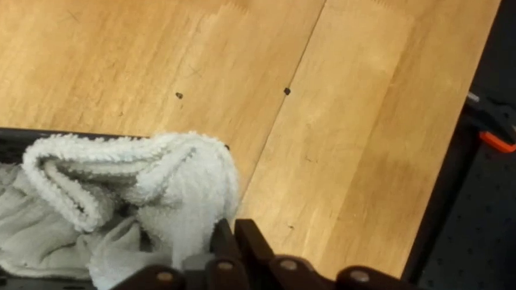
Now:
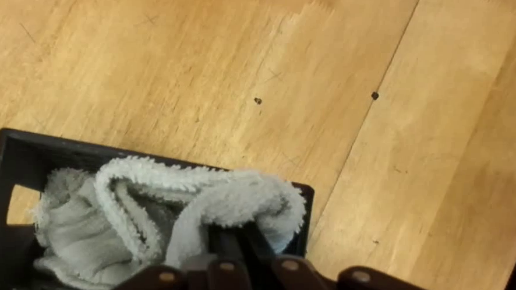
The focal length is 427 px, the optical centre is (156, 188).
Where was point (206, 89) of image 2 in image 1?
[129, 84]
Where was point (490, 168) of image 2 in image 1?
[389, 157]
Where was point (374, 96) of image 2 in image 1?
[286, 91]
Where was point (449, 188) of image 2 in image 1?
[354, 176]
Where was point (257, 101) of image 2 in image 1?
[178, 95]
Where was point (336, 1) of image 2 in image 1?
[250, 2]
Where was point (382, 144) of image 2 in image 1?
[294, 135]
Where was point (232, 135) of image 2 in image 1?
[155, 128]
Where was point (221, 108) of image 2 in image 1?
[144, 102]
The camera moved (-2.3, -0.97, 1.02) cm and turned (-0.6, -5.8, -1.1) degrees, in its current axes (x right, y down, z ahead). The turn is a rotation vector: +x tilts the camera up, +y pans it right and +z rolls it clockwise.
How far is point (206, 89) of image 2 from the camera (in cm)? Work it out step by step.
Match in image 1: (129, 84)
Lens distortion: small
With the camera's turn undone = (129, 84) rotated by (0.6, 5.8, 1.1) degrees = (174, 79)
Shift in x = 174 − 206 = -32 px
Pixels from centre = 174 − 156 = 18 px
Depth = (focal length × move right − pixels from centre × move ahead) / shift = (427 × (-2.3) − 18 × 1.02) / (-32) = (-982.1 − 18.36) / (-32) = -1000.46 / (-32) = 31.3 cm
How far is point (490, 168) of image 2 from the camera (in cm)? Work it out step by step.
Match in image 1: (389, 157)
Lens distortion: small
With the camera's turn undone = (389, 157) rotated by (0.6, 5.8, 1.1) degrees = (449, 156)
Shift in x = 449 − 490 = -41 px
Pixels from centre = 449 − 156 = 293 px
Depth = (focal length × move right − pixels from centre × move ahead) / shift = (427 × (-2.3) − 293 × 1.02) / (-41) = (-982.1 − 298.86) / (-41) = -1280.96 / (-41) = 31.2 cm
